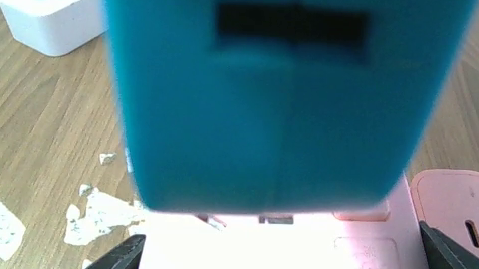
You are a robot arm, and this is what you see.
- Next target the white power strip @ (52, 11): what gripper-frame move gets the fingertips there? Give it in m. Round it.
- left 0.14m, up 0.02m, forward 0.17m
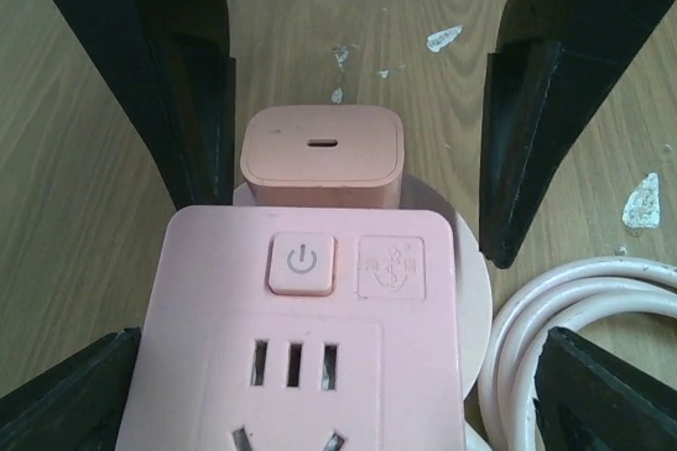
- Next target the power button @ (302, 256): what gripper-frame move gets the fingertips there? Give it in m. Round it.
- left 0.01m, up 0.02m, forward 0.01m
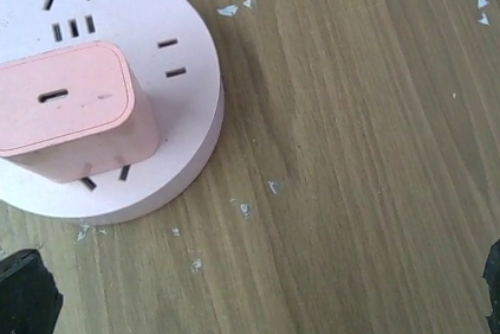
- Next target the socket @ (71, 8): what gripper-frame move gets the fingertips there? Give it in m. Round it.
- left 0.08m, up 0.03m, forward 0.11m
